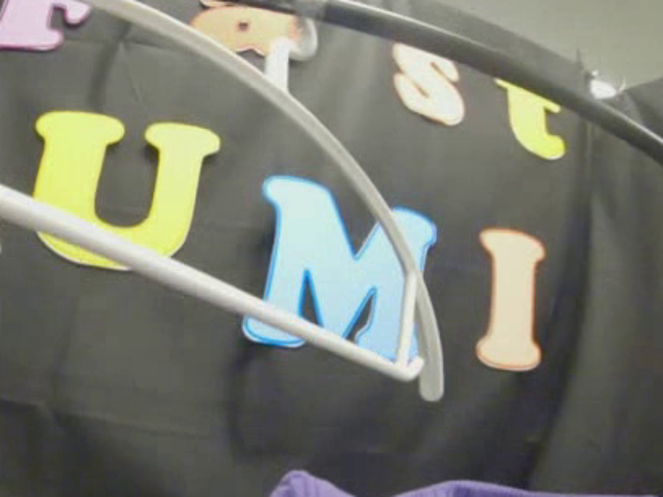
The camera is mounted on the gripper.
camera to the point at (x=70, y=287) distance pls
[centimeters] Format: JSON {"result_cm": 79.0}
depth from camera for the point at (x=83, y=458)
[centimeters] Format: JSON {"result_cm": 73.1}
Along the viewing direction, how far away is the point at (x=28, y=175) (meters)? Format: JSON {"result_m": 0.882}
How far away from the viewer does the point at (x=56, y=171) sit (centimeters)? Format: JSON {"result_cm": 90.1}
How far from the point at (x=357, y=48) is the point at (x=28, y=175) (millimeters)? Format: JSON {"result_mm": 819}
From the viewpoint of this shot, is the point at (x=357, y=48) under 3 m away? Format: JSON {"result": true}
